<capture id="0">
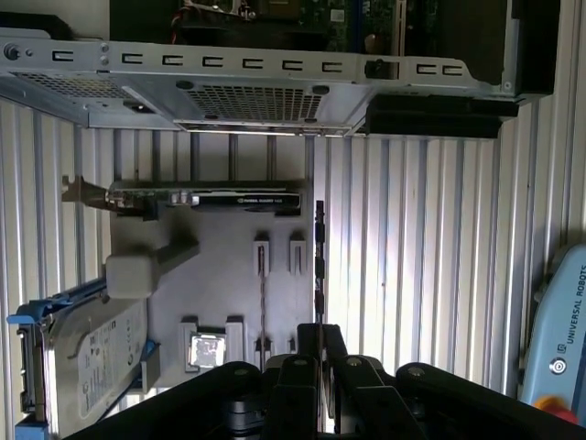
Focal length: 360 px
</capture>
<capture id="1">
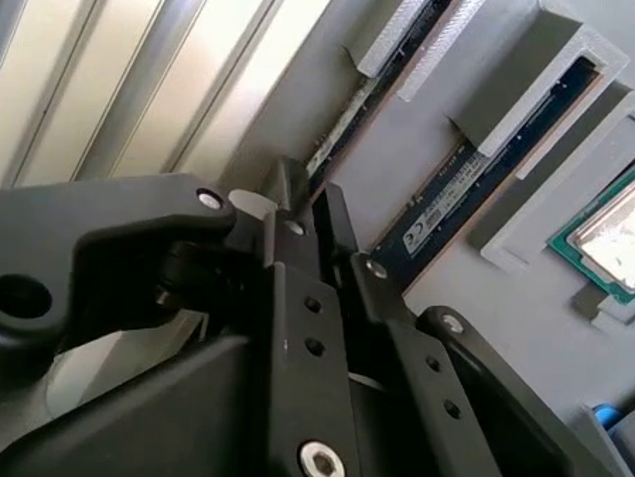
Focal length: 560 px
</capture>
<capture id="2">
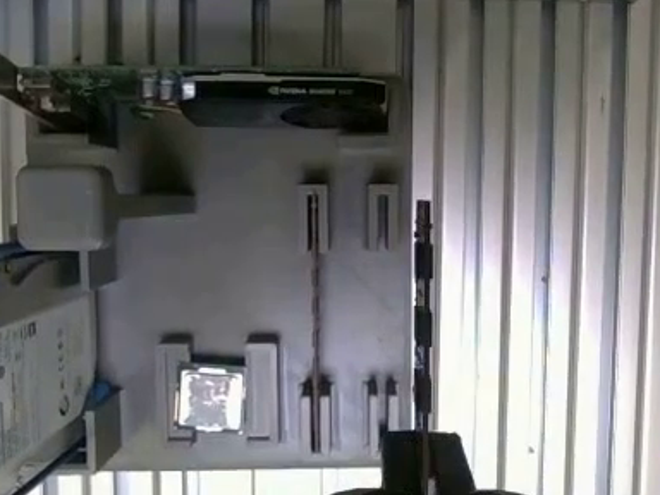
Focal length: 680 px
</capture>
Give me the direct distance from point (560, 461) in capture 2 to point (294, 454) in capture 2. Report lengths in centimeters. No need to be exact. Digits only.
15
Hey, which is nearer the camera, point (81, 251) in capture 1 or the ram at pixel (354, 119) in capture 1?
point (81, 251) in capture 1
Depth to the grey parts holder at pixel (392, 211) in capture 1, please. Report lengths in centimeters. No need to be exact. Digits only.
17
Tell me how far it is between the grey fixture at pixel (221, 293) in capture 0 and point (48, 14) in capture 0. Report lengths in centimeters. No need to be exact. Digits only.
26
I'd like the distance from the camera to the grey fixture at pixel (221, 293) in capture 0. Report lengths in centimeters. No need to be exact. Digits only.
37
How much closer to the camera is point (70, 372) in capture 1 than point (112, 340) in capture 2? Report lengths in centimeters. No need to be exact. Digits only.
18
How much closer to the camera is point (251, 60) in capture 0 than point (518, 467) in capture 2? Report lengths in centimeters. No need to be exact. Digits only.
18
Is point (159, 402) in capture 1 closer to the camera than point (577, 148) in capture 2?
Yes
